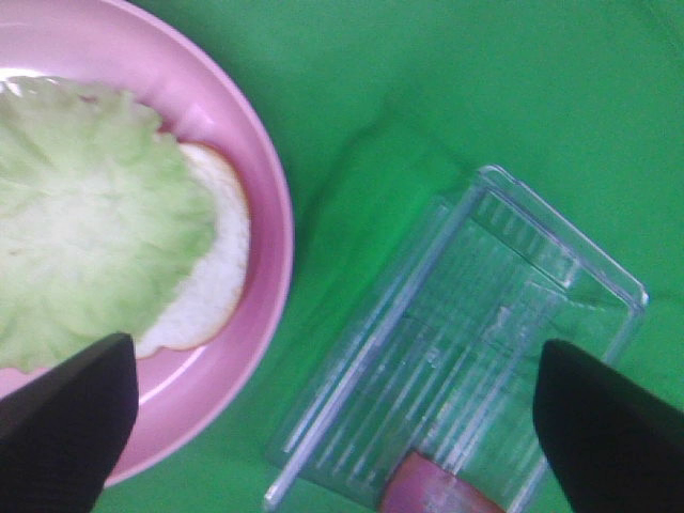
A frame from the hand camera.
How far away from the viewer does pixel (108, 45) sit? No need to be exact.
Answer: 22 centimeters
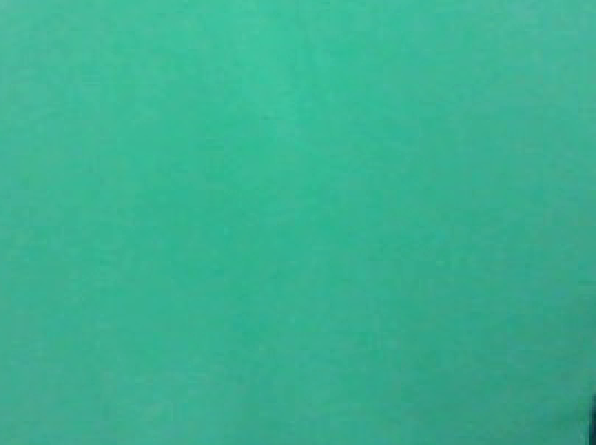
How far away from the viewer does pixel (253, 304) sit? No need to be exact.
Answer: 35 centimeters
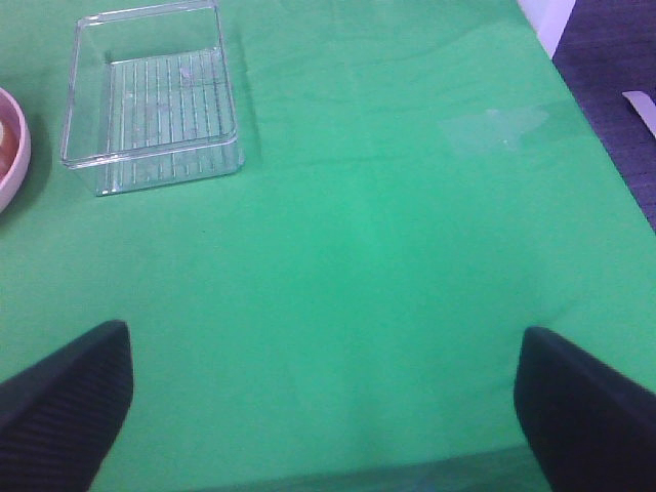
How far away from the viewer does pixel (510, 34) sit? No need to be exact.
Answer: 53 centimeters
